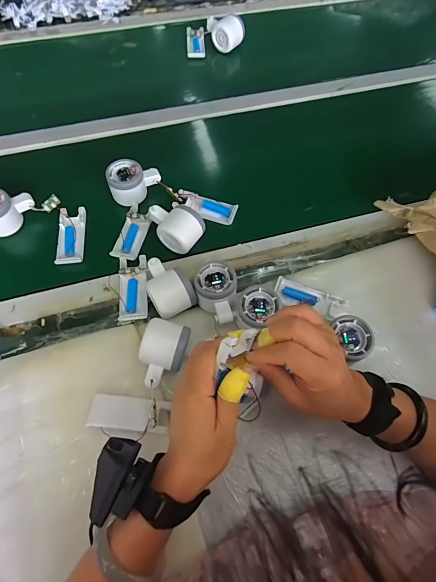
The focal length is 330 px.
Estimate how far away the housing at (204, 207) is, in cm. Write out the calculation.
Opposite edges: (178, 193), (238, 209)
Physical size ≈ 10.6 cm
Size in pixels = sqrt((238 - 178)^2 + (209 - 193)^2) = 62 px
Depth = focal length * physical size / size in pixels = 330 * 10.6 / 62 = 56.4 cm
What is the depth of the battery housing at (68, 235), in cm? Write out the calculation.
Opposite edges: (79, 207), (74, 263)
Physical size ≈ 9.0 cm
Size in pixels = sqrt((79 - 74)^2 + (263 - 207)^2) = 56 px
Depth = focal length * physical size / size in pixels = 330 * 9.0 / 56 = 53.0 cm
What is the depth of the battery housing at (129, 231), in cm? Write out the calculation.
Opposite edges: (136, 206), (113, 257)
Physical size ≈ 8.9 cm
Size in pixels = sqrt((136 - 113)^2 + (257 - 206)^2) = 56 px
Depth = focal length * physical size / size in pixels = 330 * 8.9 / 56 = 52.4 cm
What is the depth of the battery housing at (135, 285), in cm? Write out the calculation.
Opposite edges: (140, 255), (139, 320)
Physical size ≈ 9.5 cm
Size in pixels = sqrt((140 - 139)^2 + (320 - 255)^2) = 65 px
Depth = focal length * physical size / size in pixels = 330 * 9.5 / 65 = 48.2 cm
